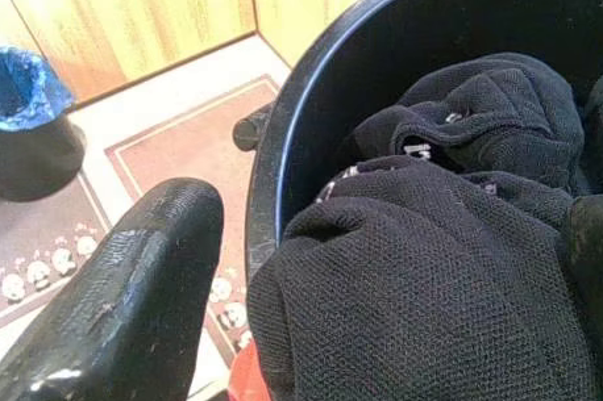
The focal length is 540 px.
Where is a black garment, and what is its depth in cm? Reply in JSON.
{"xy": [421, 345], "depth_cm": 8.1}
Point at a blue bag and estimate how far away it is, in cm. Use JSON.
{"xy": [0, 88], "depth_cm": 105.3}
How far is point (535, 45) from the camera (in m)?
0.289
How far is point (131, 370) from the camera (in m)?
0.063
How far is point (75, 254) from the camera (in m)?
0.965
